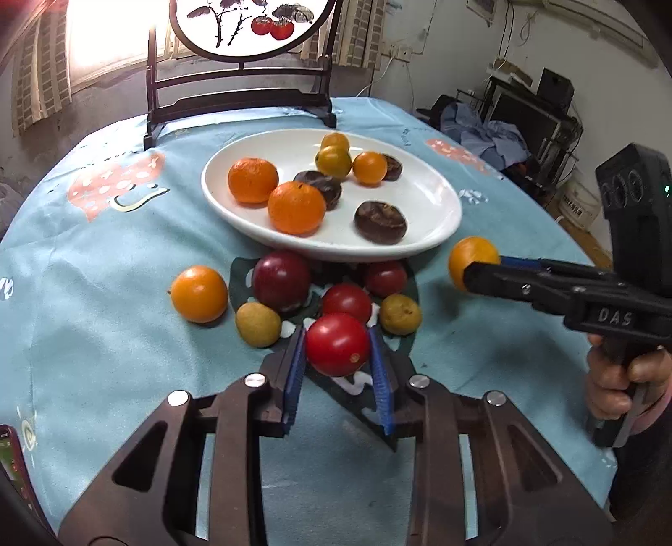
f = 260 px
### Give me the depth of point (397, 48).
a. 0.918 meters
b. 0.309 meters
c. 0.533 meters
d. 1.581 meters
a

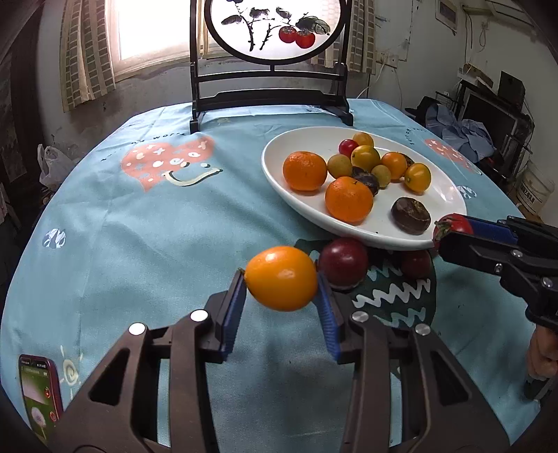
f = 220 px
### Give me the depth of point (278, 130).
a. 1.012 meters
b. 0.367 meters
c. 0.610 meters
b

